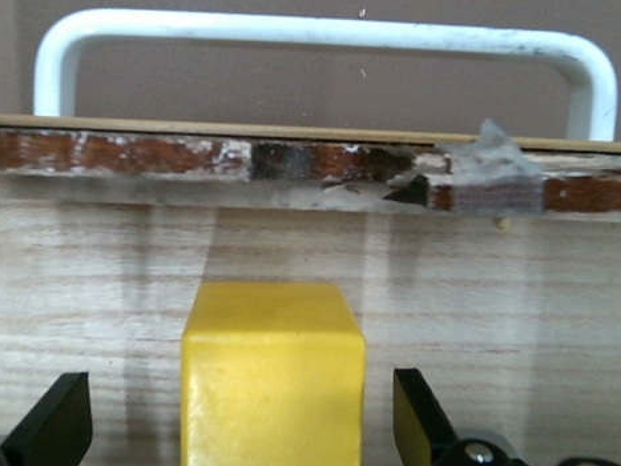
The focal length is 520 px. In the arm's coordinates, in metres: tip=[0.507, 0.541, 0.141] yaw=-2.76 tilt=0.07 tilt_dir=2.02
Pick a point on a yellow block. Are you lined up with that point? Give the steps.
Yellow block: pixel (274, 353)
Going straight down, the gripper lands at: (241, 380)
Gap right in the picture ≈ 0.010 m
Gap up in the picture ≈ 0.023 m
Picture right, in the arm's axes = (cos(yaw), sin(yaw)) = (cos(-2.76), sin(-2.76)) = (-0.928, -0.372)
Picture up, in the arm's axes = (-sin(yaw), cos(yaw)) = (0.372, -0.928)
Move = gap right × picture right + gap up × picture up = 0.010 × (-0.928, -0.372) + 0.023 × (0.372, -0.928) = (-0.001, -0.025) m
Target = tip + move = (0.507, 0.541) + (-0.001, -0.025) = (0.506, 0.516) m
Distance to move = √((-0.001)² + (-0.025)²) = 0.025 m
Lined up (within 0.02 m)? 0.025 ≥ 0.02, so no
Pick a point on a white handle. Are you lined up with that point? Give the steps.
White handle: pixel (584, 64)
Going straight down, the gripper lands at: (241, 380)
Gap right in the picture ≈ 0.100 m
Gap up in the picture ≈ 0.097 m
Picture right, in the arm's axes = (cos(yaw), sin(yaw)) = (cos(-2.76), sin(-2.76)) = (-0.928, -0.372)
Picture up, in the arm's axes = (-sin(yaw), cos(yaw)) = (0.372, -0.928)
Move = gap right × picture right + gap up × picture up = 0.100 × (-0.928, -0.372) + 0.097 × (0.372, -0.928) = (-0.057, -0.127) m
Target = tip + move = (0.507, 0.541) + (-0.057, -0.127) = (0.450, 0.414) m
Distance to move = √((-0.057)² + (-0.127)²) = 0.139 m
Lined up (within 0.02 m)? 0.139 ≥ 0.02, so no
